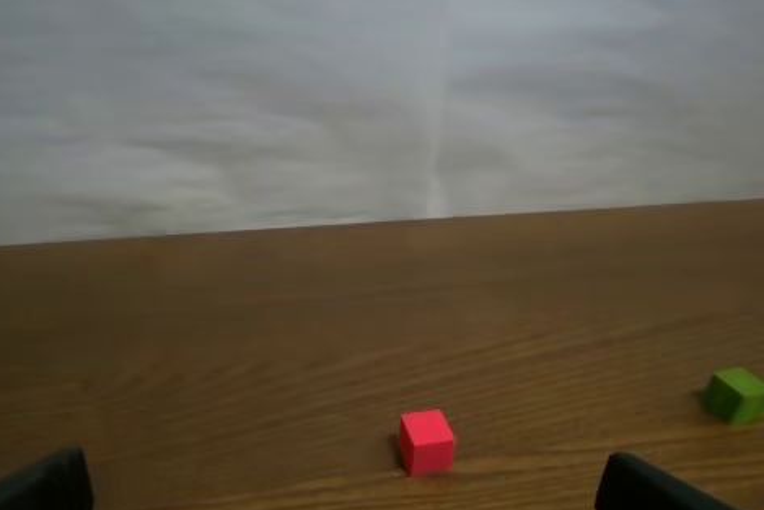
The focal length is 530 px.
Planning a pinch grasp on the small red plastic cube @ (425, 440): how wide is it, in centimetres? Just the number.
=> 3.1
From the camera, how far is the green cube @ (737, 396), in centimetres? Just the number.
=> 35.4
